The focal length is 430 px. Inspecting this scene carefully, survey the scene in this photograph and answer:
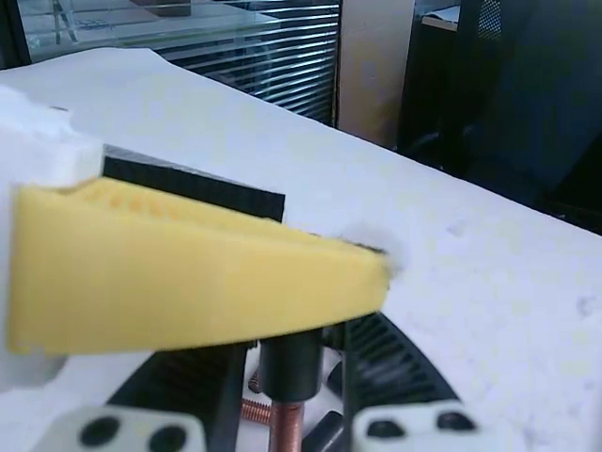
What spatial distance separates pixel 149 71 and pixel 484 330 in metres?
0.55

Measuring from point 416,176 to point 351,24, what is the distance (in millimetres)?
791

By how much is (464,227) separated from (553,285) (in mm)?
81

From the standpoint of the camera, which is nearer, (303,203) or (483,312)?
(483,312)

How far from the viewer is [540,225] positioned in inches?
15.13

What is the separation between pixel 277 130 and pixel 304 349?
403mm

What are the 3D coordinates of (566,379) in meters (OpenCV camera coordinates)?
(0.159, 0.095, 0.253)

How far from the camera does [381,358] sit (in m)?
0.10

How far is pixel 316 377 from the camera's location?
12.3cm

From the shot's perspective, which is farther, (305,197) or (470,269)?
(305,197)

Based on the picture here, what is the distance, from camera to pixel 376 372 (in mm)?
91

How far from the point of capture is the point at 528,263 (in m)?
0.34

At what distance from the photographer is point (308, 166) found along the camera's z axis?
433 mm

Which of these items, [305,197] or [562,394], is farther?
[305,197]

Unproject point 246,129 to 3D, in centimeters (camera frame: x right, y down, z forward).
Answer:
(-5.7, -10.2, 48.9)

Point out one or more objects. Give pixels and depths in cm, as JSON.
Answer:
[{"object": "black sleeve", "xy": [292, 362], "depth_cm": 11.6}]

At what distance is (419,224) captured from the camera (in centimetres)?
36.8

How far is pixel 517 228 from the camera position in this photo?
0.38 meters
